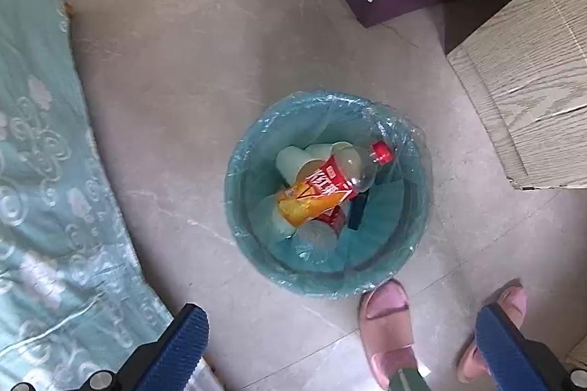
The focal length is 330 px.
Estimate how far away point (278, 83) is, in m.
0.611
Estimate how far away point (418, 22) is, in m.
0.647
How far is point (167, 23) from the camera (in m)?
0.563
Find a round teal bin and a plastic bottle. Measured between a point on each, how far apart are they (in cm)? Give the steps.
Round teal bin: pixel (369, 255), depth: about 44.8 cm
Plastic bottle: pixel (348, 173), depth: about 41.9 cm
Difference across the image: about 10.9 cm
Depth difference = 44.8 - 41.9 = 2.9 cm
Distance = sqrt(difference across the image^2 + depth difference^2) = sqrt(10.9^2 + 2.9^2) = 11.3 cm
